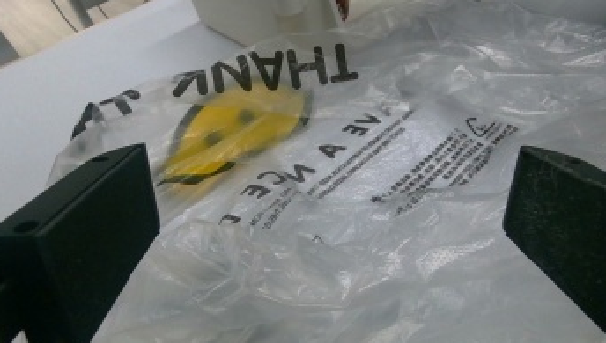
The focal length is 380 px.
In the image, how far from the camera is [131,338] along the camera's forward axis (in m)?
0.17

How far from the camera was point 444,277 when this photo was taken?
0.16m

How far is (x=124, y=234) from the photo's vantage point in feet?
0.27

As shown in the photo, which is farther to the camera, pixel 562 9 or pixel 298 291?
pixel 562 9

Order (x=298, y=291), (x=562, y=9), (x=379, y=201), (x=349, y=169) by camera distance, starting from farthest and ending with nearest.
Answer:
(x=562, y=9) → (x=349, y=169) → (x=379, y=201) → (x=298, y=291)

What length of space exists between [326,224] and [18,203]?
20.0cm

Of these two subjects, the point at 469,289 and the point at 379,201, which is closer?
the point at 469,289

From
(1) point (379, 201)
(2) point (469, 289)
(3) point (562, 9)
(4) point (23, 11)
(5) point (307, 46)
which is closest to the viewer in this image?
(2) point (469, 289)

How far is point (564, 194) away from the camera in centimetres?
7.8

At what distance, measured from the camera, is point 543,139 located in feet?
0.70

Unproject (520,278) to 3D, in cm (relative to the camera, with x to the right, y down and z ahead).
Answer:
(9.2, 4.6, 16.1)

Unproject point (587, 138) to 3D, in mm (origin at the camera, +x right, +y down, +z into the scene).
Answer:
(156, -18, 207)

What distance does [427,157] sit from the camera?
22.1cm

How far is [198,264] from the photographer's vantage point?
0.16 metres

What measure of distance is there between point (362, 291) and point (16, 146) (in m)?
0.29

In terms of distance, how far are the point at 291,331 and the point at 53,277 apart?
117 mm

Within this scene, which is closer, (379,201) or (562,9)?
(379,201)

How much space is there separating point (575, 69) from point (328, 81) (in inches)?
6.01

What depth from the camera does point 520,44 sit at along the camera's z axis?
0.24 metres

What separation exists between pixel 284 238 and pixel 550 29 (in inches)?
8.59

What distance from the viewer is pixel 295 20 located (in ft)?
0.85

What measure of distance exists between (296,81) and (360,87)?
4.3cm

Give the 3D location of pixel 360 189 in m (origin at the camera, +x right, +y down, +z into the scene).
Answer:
(0.032, 0.010, 0.211)
